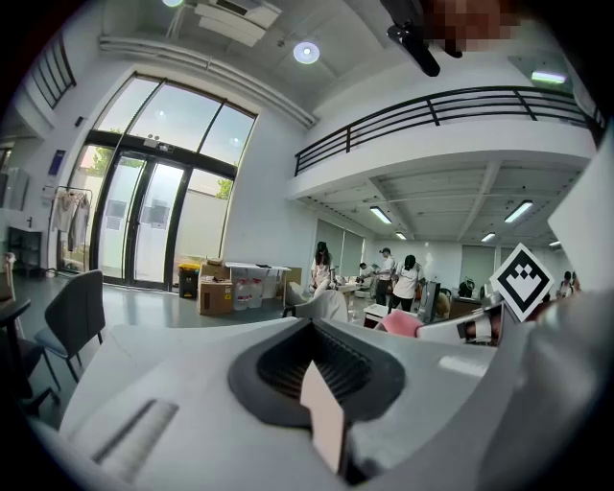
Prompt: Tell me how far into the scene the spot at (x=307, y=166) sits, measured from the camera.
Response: About 2.95 m

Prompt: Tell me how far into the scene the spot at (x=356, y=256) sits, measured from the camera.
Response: About 5.37 m

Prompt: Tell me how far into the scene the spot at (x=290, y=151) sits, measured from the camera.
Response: About 3.14 m

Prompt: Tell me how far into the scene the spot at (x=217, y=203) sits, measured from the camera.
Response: About 2.46 m

